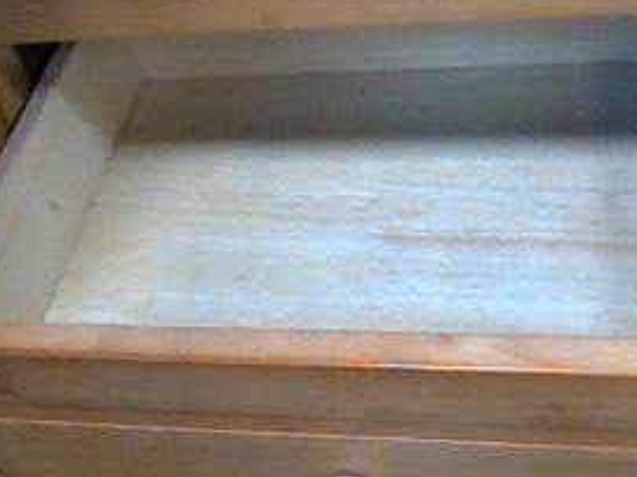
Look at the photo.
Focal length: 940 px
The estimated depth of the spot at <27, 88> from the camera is 45.7cm.
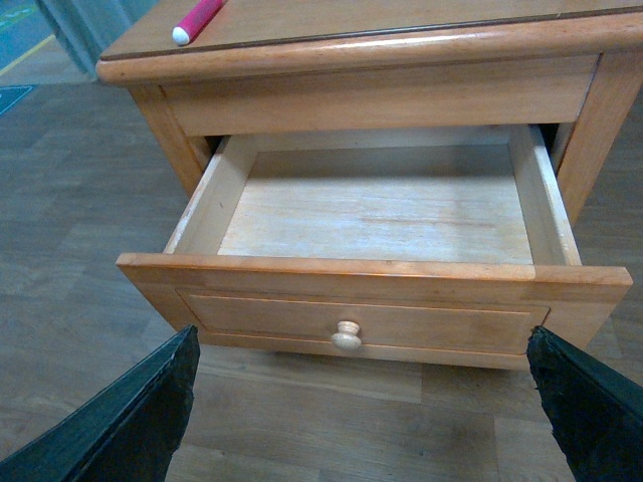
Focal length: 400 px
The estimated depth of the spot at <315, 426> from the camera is 61.3cm.
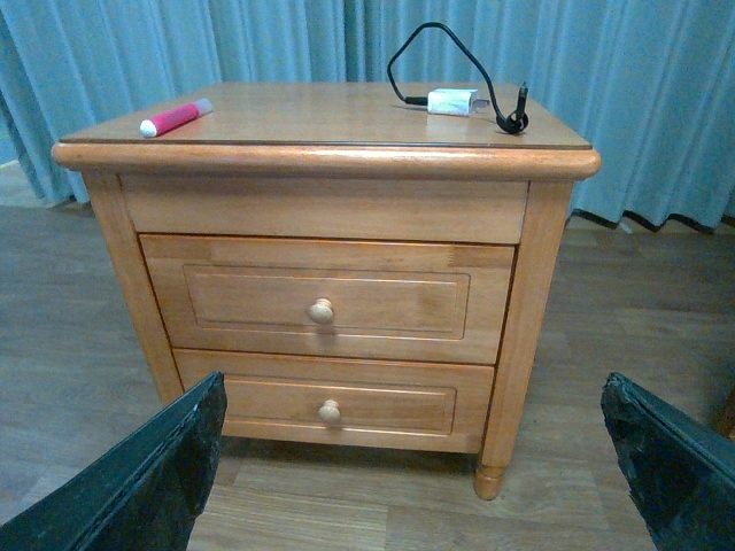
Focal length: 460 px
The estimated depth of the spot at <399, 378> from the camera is 52.2cm.
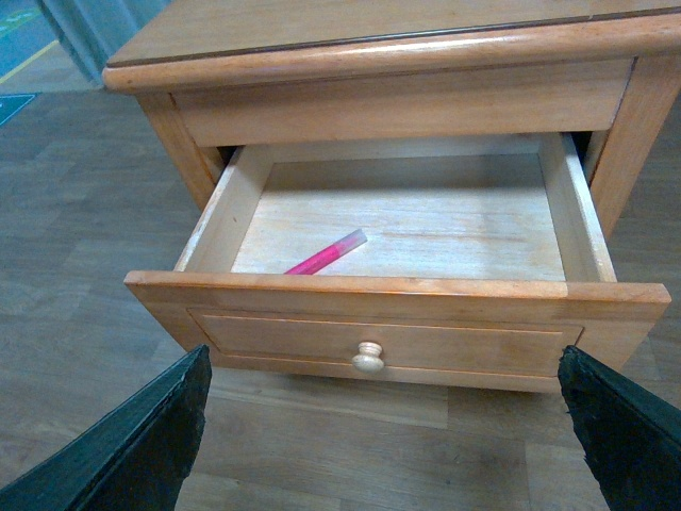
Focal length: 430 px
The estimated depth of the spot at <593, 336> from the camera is 28.0cm.
